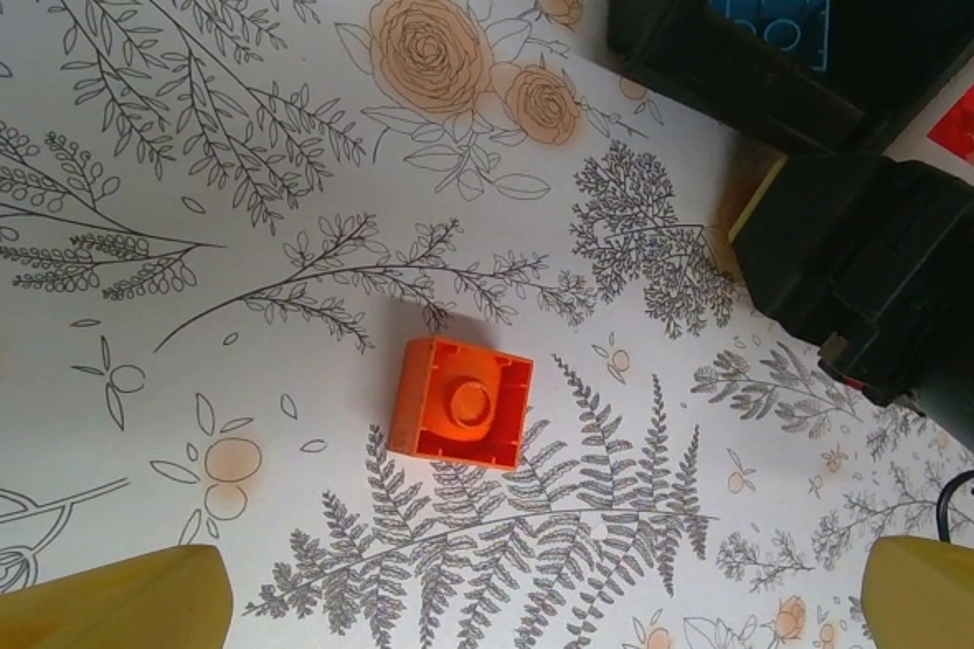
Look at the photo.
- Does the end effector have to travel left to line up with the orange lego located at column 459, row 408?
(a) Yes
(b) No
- a
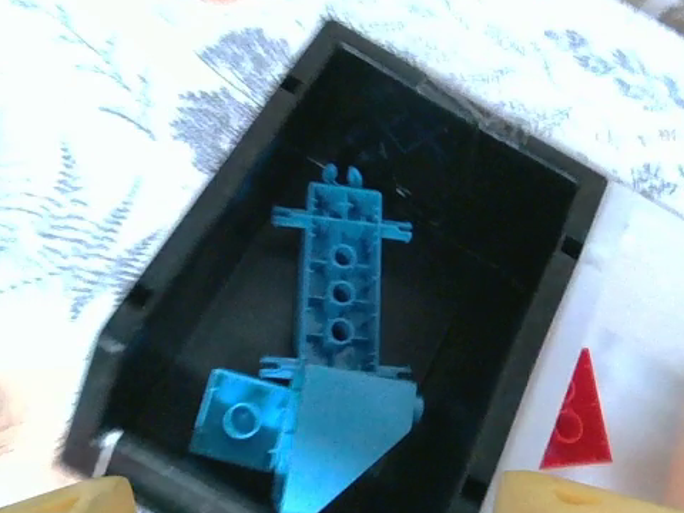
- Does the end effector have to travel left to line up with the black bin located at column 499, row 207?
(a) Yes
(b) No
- b
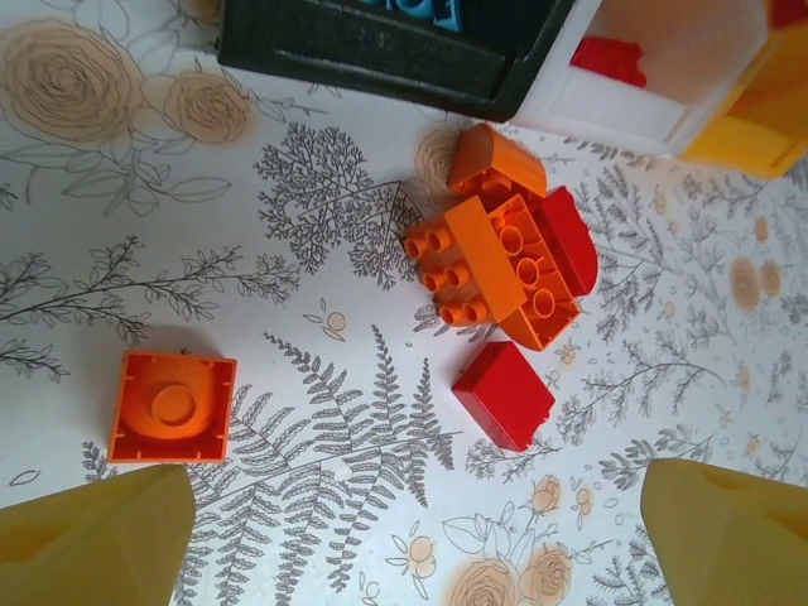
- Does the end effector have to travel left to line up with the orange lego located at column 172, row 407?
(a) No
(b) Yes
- b
